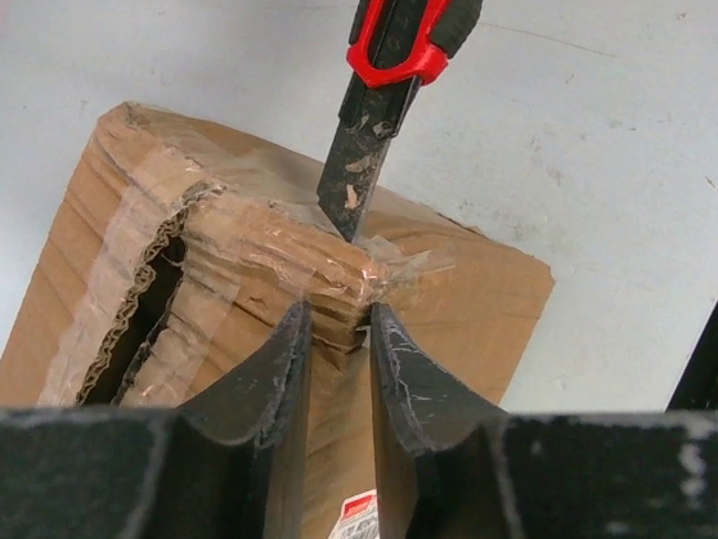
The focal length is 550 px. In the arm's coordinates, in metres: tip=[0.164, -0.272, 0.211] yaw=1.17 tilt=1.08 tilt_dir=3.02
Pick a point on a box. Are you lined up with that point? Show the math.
Box: pixel (452, 306)
Spot straight below the gripper: (342, 315)
Error right in the image ~ 0.015 m
Error up in the image ~ 0.003 m
Image right, in the arm's axes = (cos(yaw), sin(yaw)) = (cos(1.17), sin(1.17)) = (0.390, 0.921)
Image up, in the arm's axes = (-sin(yaw), cos(yaw)) = (-0.921, 0.390)
Move = error right * image right + error up * image up = 0.015 * (0.390, 0.921) + 0.003 * (-0.921, 0.390) = (0.003, 0.015) m
New position = tip + move = (0.164, -0.272) + (0.003, 0.015) = (0.167, -0.257) m
Length of the move = sqrt(0.003**2 + 0.015**2) = 0.015 m
Lined up (within 0.02 m)? 0.015 < 0.02, so yes
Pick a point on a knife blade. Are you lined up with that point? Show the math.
Knife blade: pixel (348, 192)
Spot straight below the gripper: (342, 315)
Error right in the image ~ -0.001 m
Error up in the image ~ 0.035 m
Image right, in the arm's axes = (cos(yaw), sin(yaw)) = (cos(1.17), sin(1.17)) = (0.390, 0.921)
Image up, in the arm's axes = (-sin(yaw), cos(yaw)) = (-0.921, 0.390)
Move = error right * image right + error up * image up = -0.001 * (0.390, 0.921) + 0.035 * (-0.921, 0.390) = (-0.033, 0.013) m
New position = tip + move = (0.164, -0.272) + (-0.033, 0.013) = (0.131, -0.259) m
Length of the move = sqrt((-0.033)**2 + 0.013**2) = 0.035 m
Lined up (within 0.02 m)? 0.035 >= 0.02, so no
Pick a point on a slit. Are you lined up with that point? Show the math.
Slit: pixel (139, 311)
Spot straight below the gripper: (342, 315)
Error right in the image ~ -0.068 m
Error up in the image ~ 0.002 m
Image right, in the arm's axes = (cos(yaw), sin(yaw)) = (cos(1.17), sin(1.17)) = (0.390, 0.921)
Image up, in the arm's axes = (-sin(yaw), cos(yaw)) = (-0.921, 0.390)
Move = error right * image right + error up * image up = -0.068 * (0.390, 0.921) + 0.002 * (-0.921, 0.390) = (-0.028, -0.062) m
New position = tip + move = (0.164, -0.272) + (-0.028, -0.062) = (0.136, -0.334) m
Length of the move = sqrt((-0.028)**2 + (-0.062)**2) = 0.068 m
Lined up (within 0.02 m)? 0.068 >= 0.02, so no
